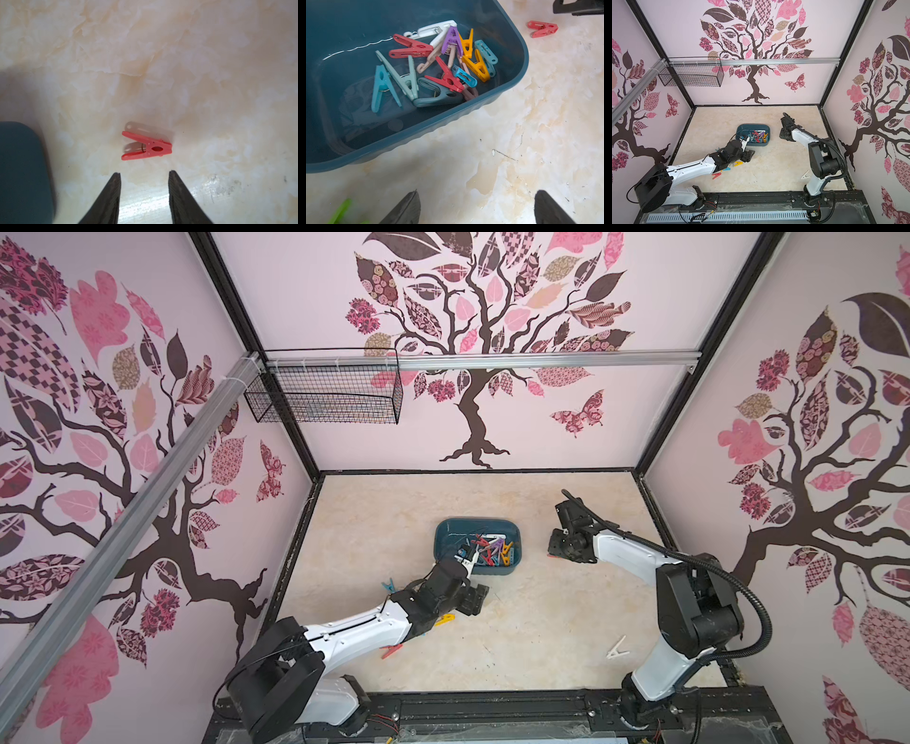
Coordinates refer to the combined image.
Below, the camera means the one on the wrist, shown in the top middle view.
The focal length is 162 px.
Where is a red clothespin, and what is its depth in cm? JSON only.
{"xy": [543, 28], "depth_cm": 29.4}
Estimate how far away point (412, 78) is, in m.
0.199
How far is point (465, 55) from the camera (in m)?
0.233
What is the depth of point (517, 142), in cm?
21.1
